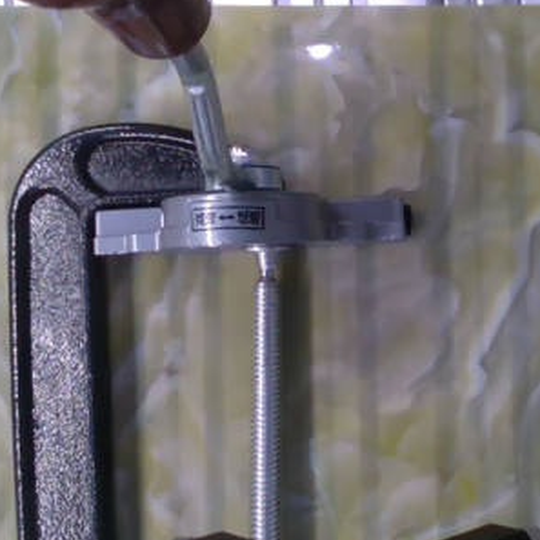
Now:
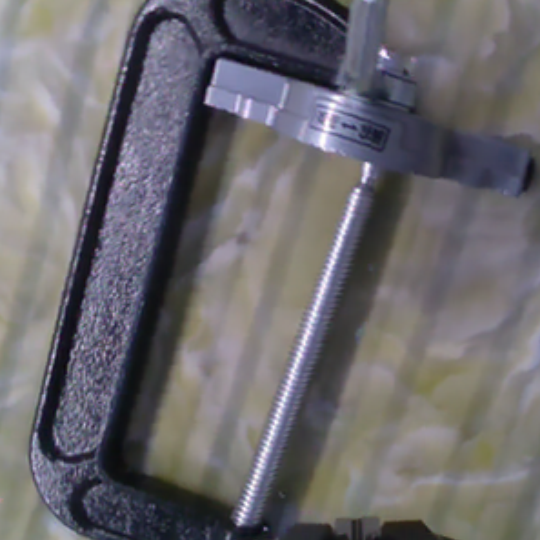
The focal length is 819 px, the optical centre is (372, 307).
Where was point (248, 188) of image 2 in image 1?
[161, 322]
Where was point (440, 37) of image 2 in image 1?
[290, 131]
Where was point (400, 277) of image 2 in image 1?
[330, 352]
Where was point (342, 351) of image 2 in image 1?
[301, 441]
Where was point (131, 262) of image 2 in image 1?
[71, 429]
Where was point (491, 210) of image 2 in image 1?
[388, 261]
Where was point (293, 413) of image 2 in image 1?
[274, 516]
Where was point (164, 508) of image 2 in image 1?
out of view
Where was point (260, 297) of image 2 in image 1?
[207, 418]
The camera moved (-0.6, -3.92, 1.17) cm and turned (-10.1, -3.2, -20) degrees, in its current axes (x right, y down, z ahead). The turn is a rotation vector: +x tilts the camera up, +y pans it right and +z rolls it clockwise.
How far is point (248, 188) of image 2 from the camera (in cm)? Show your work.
Match in image 1: (161, 322)
Lens distortion: small
Corrected for the turn = (161, 322) rotated by (10.1, 3.2, 20) degrees = (237, 114)
Shift in y = 114 - 188 = -74 px
Pixels from centre = 114 - 307 = -193 px
Depth = (focal length × move down - pixels from centre × move ahead) / shift = (819 × (-3.92) - (-193) × 1.17) / (-74) = (-3210.48 - (-225.81)) / (-74) = -2984.67 / (-74) = 40.3 cm
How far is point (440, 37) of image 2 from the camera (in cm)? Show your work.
Match in image 1: (290, 131)
Lens distortion: small
Corrected for the turn = (290, 131) rotated by (10.1, 3.2, 20) degrees = (426, -35)
Shift in y = -35 - 37 = -72 px
Pixels from centre = -35 - 307 = -342 px
Depth = (focal length × move down - pixels from centre × move ahead) / shift = (819 × (-3.92) - (-342) × 1.17) / (-72) = (-3210.48 - (-400.14)) / (-72) = -2810.34 / (-72) = 39.0 cm
